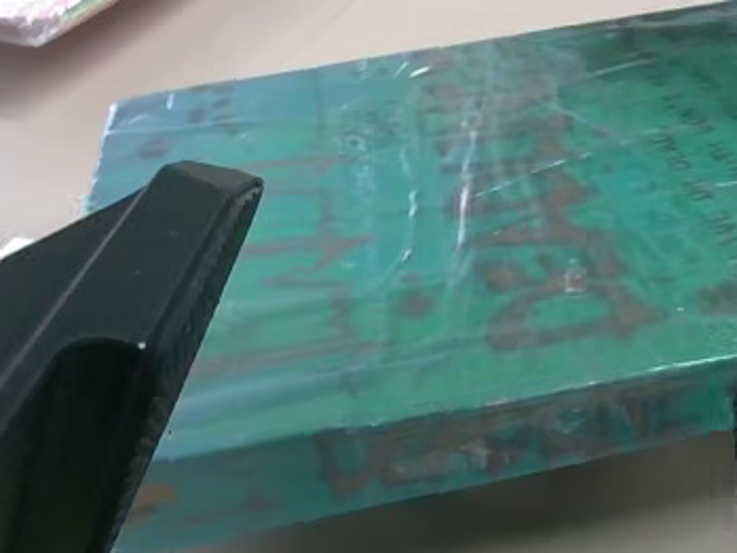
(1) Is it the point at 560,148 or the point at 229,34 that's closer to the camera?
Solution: the point at 560,148
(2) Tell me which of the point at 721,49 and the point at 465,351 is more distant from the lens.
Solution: I'd go with the point at 721,49.
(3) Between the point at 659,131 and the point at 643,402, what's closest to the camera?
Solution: The point at 643,402 is in front.
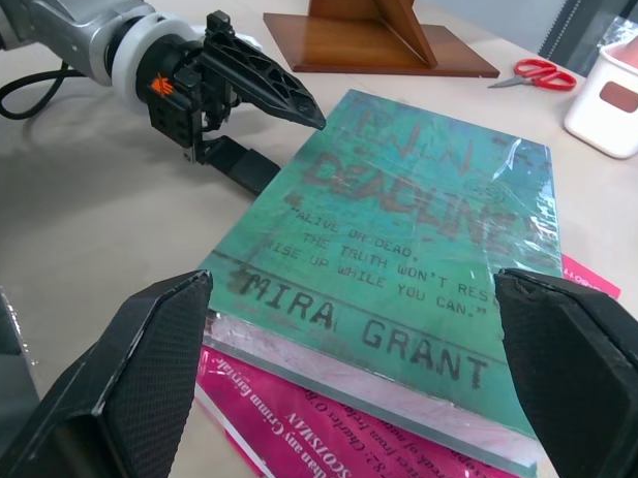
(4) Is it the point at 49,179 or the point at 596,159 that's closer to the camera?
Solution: the point at 49,179
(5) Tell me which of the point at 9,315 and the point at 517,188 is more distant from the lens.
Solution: I'd go with the point at 517,188.
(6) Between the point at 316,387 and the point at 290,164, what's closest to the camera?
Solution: The point at 316,387 is in front.
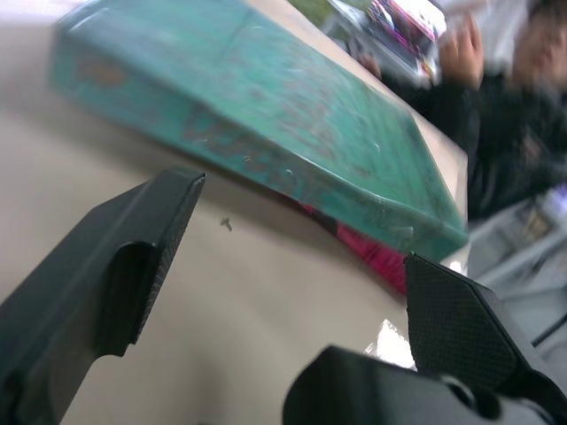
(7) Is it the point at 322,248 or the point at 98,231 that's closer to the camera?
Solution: the point at 98,231
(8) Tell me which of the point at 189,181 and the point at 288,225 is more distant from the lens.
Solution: I'd go with the point at 288,225.
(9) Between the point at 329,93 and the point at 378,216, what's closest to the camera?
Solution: The point at 378,216 is in front.
